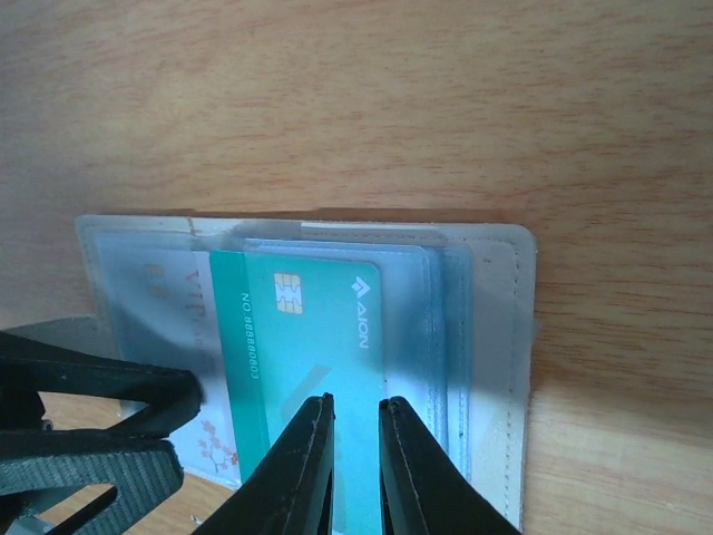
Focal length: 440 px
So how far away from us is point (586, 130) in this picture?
Its depth is about 8.5 centimeters.

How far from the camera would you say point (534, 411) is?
10.5 centimeters.

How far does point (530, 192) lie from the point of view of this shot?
Looks like 9.3 centimeters.

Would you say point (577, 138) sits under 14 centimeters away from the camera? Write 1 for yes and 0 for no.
1

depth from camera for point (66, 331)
The depth is 19.4 centimeters.

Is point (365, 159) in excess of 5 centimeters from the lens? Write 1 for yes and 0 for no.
1

